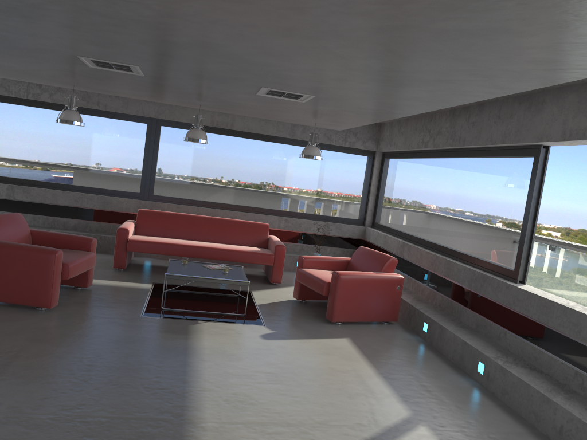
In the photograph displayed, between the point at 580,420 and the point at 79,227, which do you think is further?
the point at 79,227

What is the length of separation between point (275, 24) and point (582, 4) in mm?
1562

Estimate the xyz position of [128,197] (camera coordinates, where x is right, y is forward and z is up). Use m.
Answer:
(-2.99, 9.21, 0.41)

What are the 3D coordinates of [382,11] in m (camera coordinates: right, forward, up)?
(0.43, 2.46, 1.01)

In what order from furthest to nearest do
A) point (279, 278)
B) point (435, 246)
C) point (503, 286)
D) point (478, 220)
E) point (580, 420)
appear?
point (279, 278)
point (435, 246)
point (478, 220)
point (503, 286)
point (580, 420)

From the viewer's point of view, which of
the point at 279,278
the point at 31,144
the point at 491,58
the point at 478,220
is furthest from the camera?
the point at 31,144

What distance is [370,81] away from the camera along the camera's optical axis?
4174mm

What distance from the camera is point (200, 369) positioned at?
4474 mm

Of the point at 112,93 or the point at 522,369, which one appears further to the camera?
the point at 112,93

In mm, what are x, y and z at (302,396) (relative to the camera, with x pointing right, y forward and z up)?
(78, 4210, -1460)

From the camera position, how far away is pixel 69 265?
557 centimetres

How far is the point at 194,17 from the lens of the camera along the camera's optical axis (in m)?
3.00

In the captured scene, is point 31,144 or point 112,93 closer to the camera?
point 112,93

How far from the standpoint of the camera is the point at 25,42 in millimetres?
4495

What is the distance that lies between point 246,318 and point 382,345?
64.5 inches

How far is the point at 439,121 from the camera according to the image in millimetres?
7413

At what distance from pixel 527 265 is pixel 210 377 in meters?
3.52

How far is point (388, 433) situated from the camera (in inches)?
149

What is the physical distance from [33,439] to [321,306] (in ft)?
15.1

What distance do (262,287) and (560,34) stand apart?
19.8ft

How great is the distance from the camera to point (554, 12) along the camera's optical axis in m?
2.18

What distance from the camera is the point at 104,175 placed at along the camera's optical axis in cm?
916

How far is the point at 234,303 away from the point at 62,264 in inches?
86.8
